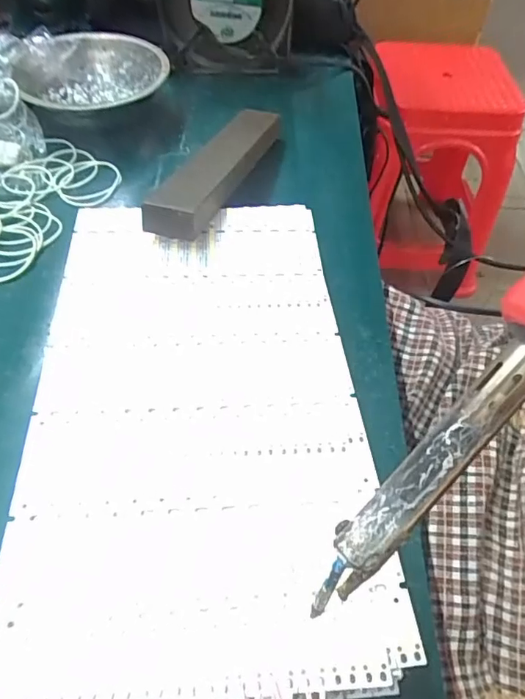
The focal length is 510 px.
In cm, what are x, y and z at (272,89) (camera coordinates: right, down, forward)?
(1.0, -24.1, 47.0)

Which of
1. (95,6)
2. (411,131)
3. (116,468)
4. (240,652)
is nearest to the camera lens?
(240,652)

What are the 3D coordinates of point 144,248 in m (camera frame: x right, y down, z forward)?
(-0.069, -0.059, 0.297)

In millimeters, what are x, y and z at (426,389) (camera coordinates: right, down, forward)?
(113, 28, 350)

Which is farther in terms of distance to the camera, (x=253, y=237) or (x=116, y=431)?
(x=253, y=237)

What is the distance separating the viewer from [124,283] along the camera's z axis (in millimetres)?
280

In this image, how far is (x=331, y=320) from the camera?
273mm

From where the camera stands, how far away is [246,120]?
0.39 meters

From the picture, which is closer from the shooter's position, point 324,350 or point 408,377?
point 324,350

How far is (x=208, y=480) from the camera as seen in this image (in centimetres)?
21.5

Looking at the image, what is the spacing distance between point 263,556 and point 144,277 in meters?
0.16

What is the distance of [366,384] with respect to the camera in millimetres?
288

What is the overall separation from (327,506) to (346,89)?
1.401 feet

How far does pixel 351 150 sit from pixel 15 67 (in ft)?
0.92

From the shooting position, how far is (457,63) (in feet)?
3.38

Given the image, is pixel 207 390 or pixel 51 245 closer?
pixel 207 390

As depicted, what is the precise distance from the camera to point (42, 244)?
33.5cm

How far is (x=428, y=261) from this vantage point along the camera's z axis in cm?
120.5

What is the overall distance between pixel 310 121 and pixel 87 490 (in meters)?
0.37

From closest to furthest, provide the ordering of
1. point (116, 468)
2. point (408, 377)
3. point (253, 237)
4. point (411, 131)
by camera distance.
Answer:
point (116, 468), point (253, 237), point (408, 377), point (411, 131)

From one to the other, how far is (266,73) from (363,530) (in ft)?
1.49

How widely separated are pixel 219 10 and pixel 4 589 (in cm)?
45.7

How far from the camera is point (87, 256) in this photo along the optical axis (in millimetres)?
289
